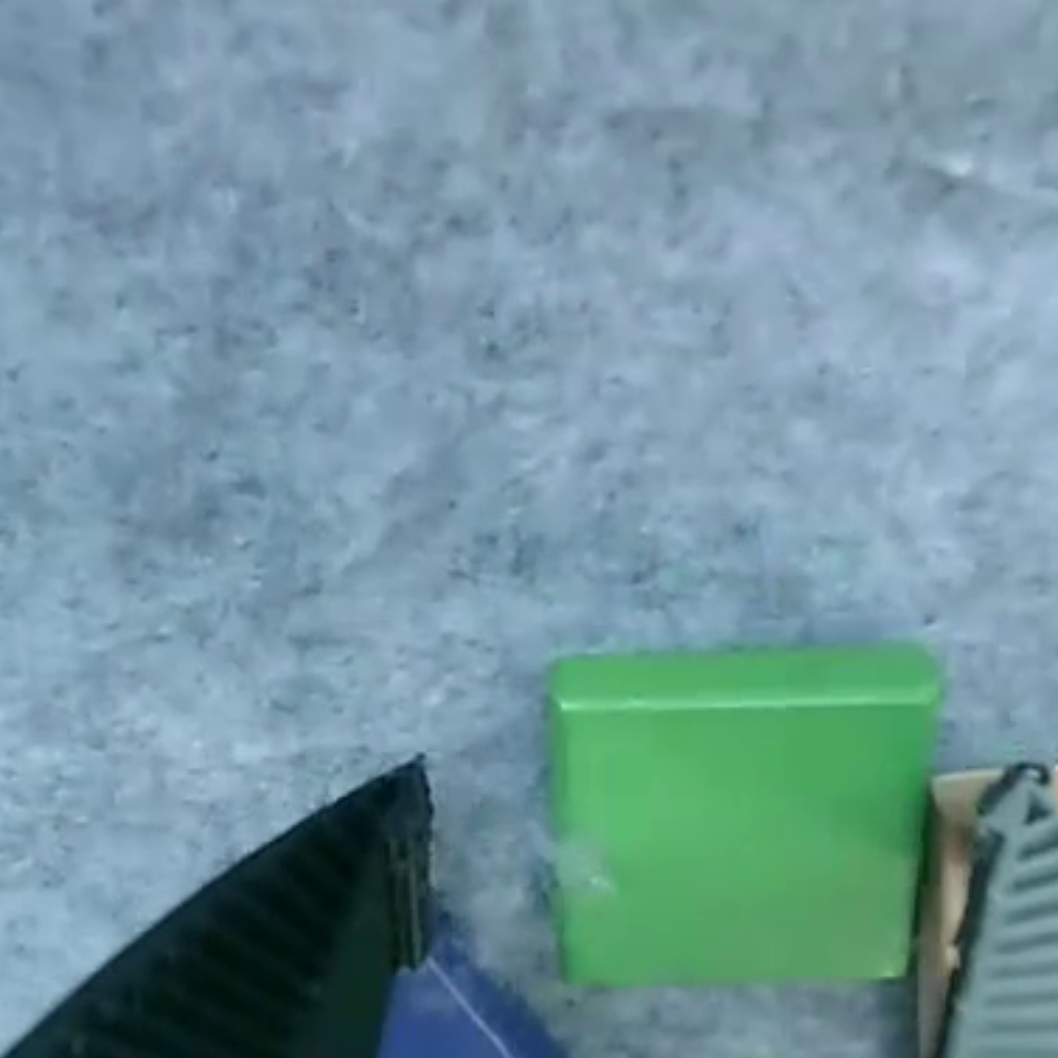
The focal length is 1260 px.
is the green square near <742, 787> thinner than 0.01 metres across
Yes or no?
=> no
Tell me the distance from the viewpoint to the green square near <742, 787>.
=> roughly 11.7 centimetres
